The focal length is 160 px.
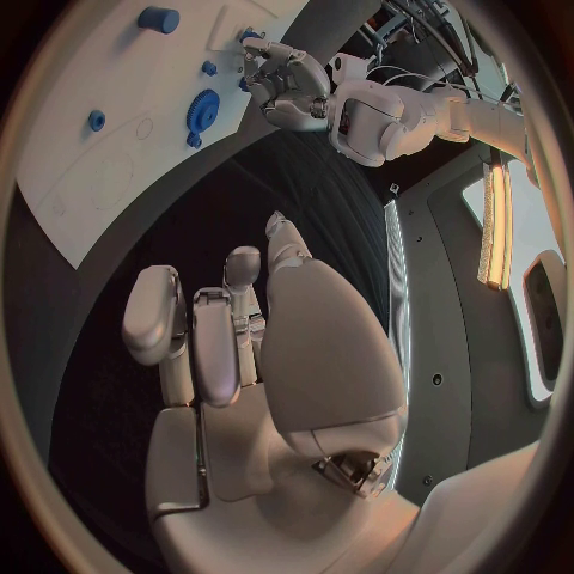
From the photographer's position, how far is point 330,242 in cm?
98.6

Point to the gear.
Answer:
(203, 114)

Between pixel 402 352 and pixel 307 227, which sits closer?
pixel 307 227

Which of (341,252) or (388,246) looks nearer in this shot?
(341,252)

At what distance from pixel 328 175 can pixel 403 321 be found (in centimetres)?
130.9

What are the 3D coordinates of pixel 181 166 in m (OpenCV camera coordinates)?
(-0.191, -0.181, 0.239)

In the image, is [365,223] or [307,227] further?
[365,223]

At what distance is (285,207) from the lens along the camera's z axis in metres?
0.774

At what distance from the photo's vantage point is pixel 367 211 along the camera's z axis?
1776mm

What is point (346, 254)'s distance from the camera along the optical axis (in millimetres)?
1082

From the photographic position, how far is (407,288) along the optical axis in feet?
4.750

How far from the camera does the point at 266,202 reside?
2.267 feet

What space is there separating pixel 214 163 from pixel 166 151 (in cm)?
20.0

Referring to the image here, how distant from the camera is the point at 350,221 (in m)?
1.304

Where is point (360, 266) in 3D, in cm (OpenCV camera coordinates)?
(62.4, -12.8, 119.9)

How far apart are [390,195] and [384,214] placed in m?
0.401

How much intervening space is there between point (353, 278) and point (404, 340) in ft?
2.509

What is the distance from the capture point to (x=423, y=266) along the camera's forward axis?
1.405 m
